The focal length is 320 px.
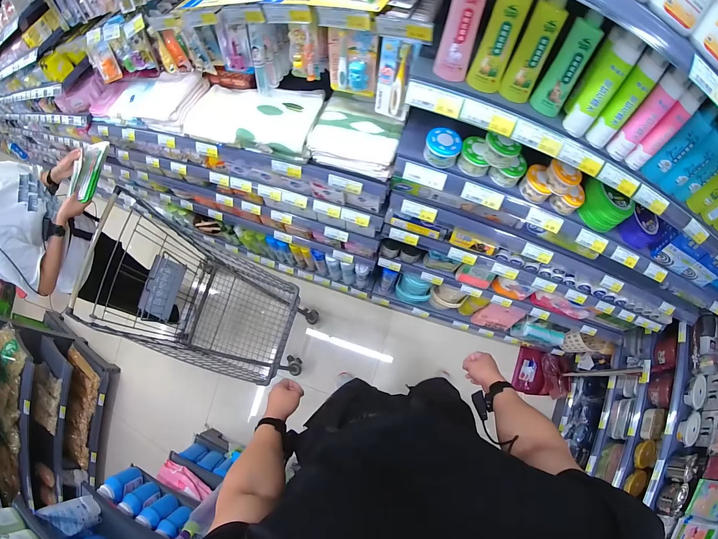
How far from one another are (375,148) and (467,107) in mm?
288

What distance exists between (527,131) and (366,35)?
1.057ft

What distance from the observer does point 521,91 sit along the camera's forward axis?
370mm

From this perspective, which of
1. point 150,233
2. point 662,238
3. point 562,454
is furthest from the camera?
point 150,233

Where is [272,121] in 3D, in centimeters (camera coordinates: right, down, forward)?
(-21.1, -35.0, 68.4)

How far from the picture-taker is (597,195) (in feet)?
1.665

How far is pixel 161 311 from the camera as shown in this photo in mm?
1013

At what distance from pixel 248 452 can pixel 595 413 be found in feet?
5.341

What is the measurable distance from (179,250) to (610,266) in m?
1.533

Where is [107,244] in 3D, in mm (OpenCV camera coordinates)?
(-993, -85, 964)

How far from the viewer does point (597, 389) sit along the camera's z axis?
128.0cm

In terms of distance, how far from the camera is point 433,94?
411mm

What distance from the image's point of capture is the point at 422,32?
367 millimetres

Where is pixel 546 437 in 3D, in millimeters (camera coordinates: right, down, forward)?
(311, 290, 418)

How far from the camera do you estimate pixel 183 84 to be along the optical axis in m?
0.695

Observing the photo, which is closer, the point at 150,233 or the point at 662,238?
the point at 662,238

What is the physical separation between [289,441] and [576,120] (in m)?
0.815

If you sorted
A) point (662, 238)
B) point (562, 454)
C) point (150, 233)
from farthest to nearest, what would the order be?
point (150, 233), point (662, 238), point (562, 454)

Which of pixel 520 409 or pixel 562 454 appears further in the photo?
pixel 520 409

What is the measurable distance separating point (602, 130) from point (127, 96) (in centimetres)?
128.6

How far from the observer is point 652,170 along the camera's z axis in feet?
1.128

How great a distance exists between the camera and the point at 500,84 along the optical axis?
14.86 inches
